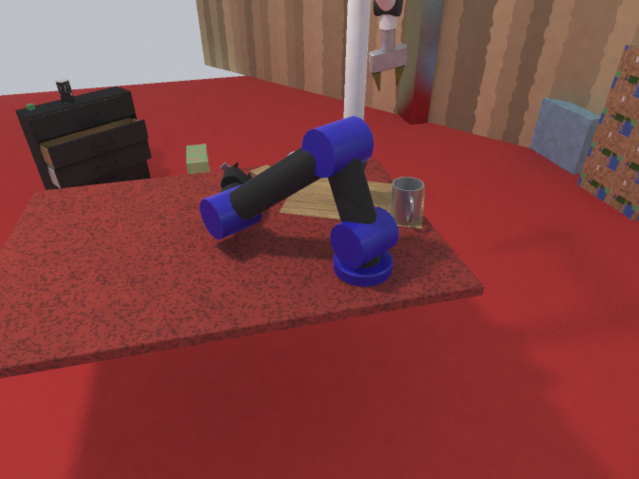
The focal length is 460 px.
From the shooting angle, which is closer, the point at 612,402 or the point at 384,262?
the point at 384,262

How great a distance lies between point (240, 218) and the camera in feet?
3.70

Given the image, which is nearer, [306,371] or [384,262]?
[384,262]

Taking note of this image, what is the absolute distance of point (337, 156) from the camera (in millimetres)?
956

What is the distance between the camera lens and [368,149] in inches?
39.93

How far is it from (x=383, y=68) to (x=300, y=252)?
756 millimetres

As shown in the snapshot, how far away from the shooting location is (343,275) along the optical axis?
1072 millimetres

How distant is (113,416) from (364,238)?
4.012 feet

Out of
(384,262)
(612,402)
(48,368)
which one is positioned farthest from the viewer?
(612,402)

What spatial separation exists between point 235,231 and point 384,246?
0.38 m

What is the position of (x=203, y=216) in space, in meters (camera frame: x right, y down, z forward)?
(-0.299, -0.060, 1.166)

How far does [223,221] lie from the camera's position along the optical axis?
1.10 meters

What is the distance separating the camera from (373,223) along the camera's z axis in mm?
1034

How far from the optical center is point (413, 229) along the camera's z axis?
1.27 meters

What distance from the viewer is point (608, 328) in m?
1.99

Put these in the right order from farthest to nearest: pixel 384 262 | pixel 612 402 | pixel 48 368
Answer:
pixel 612 402 → pixel 384 262 → pixel 48 368

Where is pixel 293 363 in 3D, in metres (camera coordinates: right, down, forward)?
(-0.104, 0.496, 1.828)

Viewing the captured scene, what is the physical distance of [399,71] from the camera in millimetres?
1587

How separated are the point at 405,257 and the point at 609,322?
1373 mm

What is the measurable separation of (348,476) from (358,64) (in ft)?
4.03

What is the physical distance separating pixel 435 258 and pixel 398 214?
17.6 centimetres

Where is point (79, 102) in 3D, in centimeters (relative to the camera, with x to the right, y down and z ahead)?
(-133.9, -76.7, 251.3)
